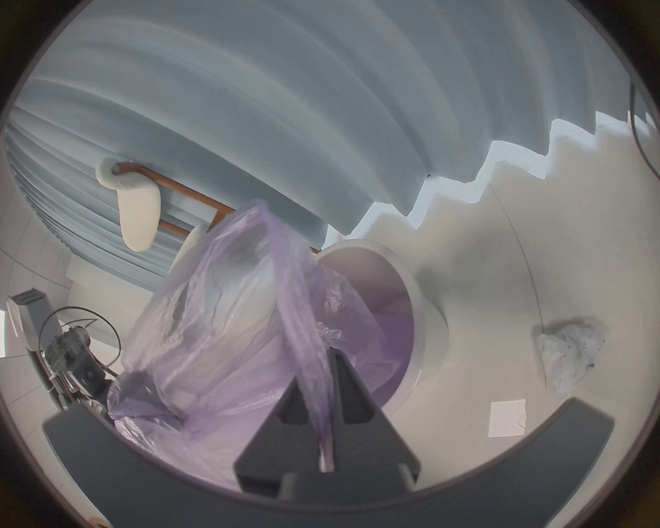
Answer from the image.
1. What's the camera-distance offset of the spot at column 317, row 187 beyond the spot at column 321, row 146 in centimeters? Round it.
9
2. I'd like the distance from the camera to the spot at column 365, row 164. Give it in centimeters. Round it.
30
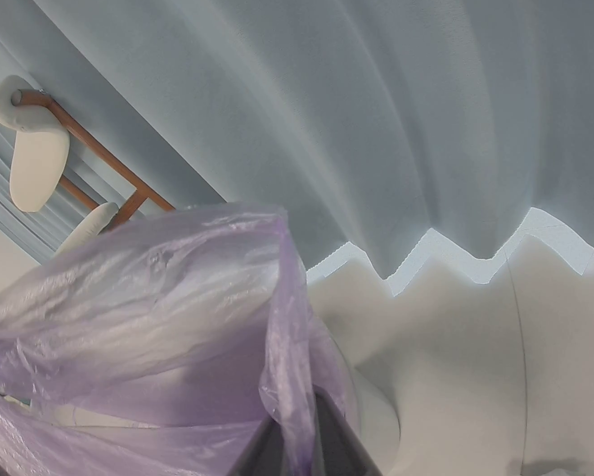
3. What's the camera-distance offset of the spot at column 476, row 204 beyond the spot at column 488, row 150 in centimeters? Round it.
6
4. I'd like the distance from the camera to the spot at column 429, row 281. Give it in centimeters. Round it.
37
